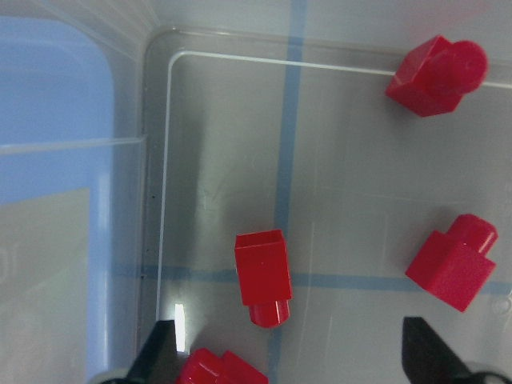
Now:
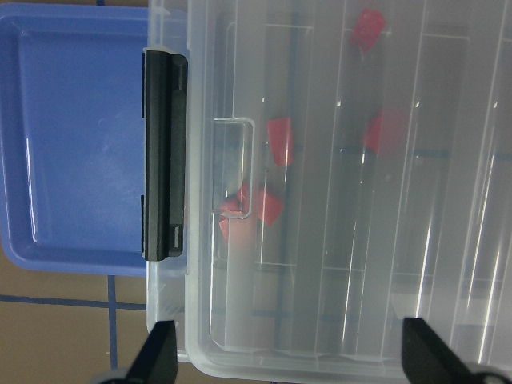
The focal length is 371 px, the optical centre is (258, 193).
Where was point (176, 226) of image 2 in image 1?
out of view
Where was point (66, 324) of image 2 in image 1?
out of view
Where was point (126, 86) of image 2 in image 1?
out of view
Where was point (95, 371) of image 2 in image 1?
out of view
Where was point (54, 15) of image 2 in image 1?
out of view
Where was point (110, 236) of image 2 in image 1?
out of view
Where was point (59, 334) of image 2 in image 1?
out of view
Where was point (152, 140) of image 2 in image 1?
out of view
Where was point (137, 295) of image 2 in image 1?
out of view
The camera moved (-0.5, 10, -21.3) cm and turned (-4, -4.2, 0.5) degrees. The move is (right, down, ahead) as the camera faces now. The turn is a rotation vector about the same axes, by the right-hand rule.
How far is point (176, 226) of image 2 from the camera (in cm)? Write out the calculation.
Same point in image 1: out of view, so can't triangulate
Depth by eye ≈ 32.3 cm
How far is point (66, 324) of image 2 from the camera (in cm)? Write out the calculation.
Same point in image 1: out of view, so can't triangulate
Depth by eye ≈ 53.7 cm
